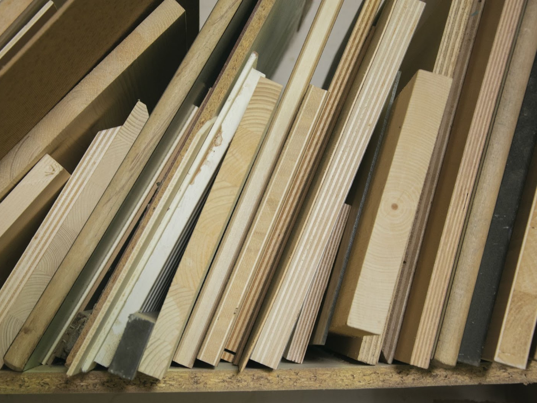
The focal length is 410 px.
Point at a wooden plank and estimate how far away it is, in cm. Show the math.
Location: (222, 215)
Edges: (180, 363), (263, 78)
Size in pixels = √((263 − 180)² + (363 − 78)²) = 297 px
Physical size ≈ 24.0 cm
Distance from the camera = focal length × physical size / size in pixels = 410 × 24.0 / 297 = 33.1 cm
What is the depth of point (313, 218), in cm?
34.2
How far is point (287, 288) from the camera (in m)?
0.339
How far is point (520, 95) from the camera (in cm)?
35.6
